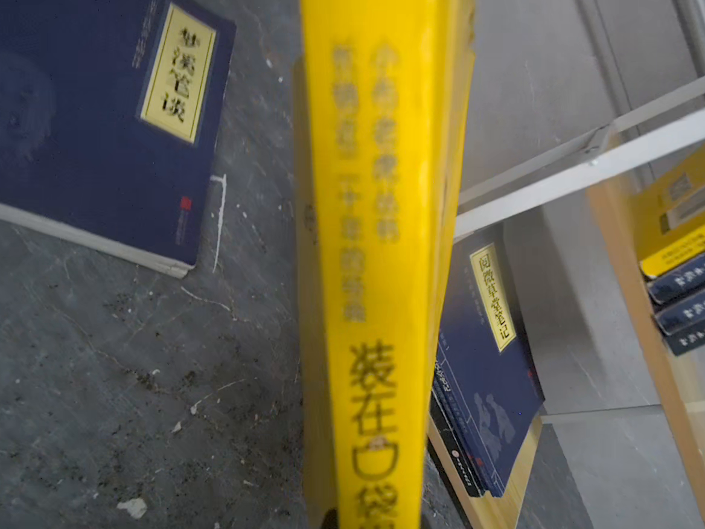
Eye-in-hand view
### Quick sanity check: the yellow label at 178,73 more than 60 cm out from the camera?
No

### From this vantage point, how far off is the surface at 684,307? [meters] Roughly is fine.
0.20 m

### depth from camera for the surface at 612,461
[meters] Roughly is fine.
0.60 m

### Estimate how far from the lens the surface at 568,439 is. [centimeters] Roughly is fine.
62 cm

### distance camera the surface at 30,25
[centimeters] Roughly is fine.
23 cm

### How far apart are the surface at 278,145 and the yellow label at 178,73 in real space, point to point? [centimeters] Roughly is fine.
9 cm

